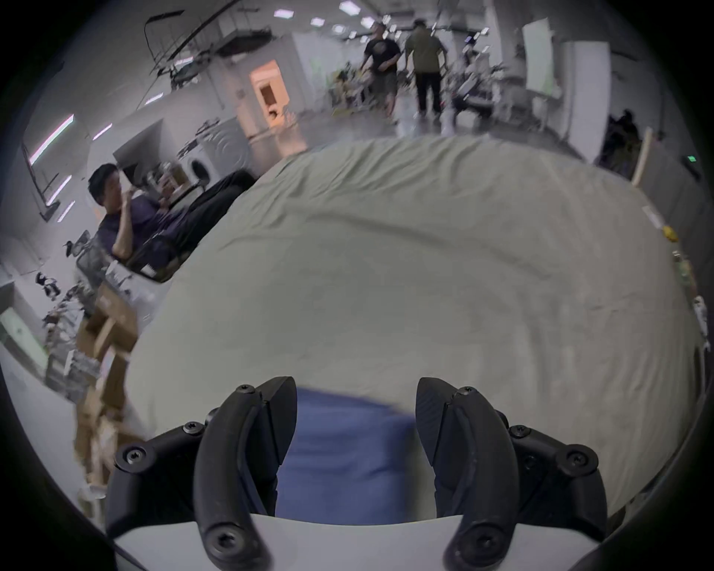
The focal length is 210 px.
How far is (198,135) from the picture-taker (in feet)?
4.33
